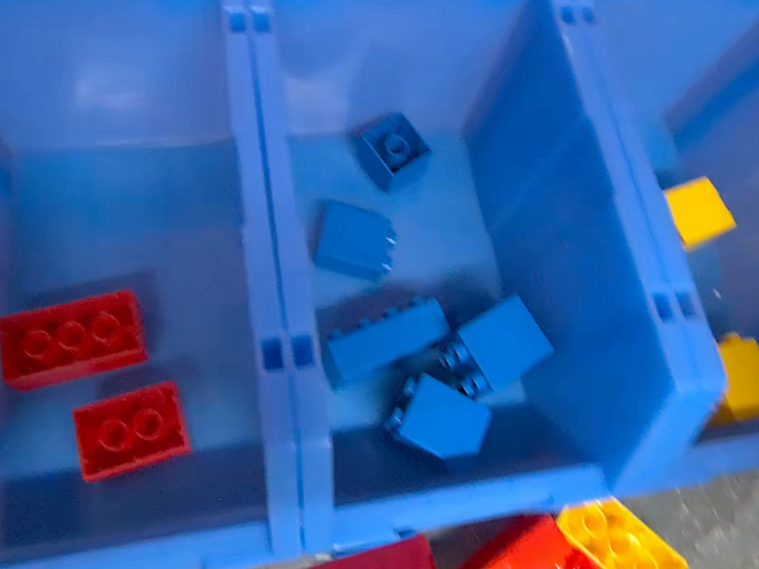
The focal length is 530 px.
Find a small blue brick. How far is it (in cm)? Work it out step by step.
Location: (435, 421)
Edges: (425, 451), (456, 390)
Size in pixels = √((456 − 425)² + (451 − 390)²) = 68 px
True size ≈ 3.3 cm
Depth = focal length × true size / size in pixels = 530 × 3.3 / 68 = 25.7 cm
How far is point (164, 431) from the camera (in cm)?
25.2
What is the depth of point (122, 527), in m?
0.256
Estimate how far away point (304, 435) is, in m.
0.174
